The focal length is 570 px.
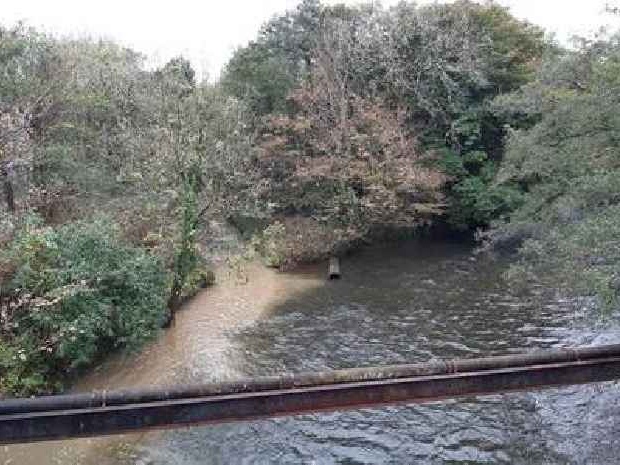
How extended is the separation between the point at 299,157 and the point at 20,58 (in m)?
10.0

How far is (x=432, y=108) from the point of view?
23.1 m

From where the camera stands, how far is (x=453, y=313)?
15.1m

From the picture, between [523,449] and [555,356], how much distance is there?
1918 mm

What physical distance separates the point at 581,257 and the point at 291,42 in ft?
64.6

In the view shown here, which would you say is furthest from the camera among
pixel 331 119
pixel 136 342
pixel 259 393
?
pixel 331 119

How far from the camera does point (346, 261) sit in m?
20.9

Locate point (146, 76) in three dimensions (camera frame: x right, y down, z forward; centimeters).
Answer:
(-616, -587, 2136)

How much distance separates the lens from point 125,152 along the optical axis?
17076mm

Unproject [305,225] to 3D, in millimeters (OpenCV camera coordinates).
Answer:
(-171, -261, 21282)

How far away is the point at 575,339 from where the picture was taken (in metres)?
12.8

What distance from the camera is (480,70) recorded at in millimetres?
23157

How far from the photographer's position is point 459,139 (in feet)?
77.8

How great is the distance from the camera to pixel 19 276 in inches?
387

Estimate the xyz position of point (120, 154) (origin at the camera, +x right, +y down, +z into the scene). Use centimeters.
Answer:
(-592, -243, 1770)

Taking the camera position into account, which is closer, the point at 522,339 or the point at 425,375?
the point at 425,375

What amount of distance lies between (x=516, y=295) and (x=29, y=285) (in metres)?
12.7

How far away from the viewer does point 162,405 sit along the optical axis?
6.38 m

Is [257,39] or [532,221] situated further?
[257,39]

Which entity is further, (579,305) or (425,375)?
(579,305)

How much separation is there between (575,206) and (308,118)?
13.5m

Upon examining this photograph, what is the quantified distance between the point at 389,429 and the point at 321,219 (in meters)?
12.5

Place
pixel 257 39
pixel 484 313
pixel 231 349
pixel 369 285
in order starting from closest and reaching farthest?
pixel 231 349 < pixel 484 313 < pixel 369 285 < pixel 257 39
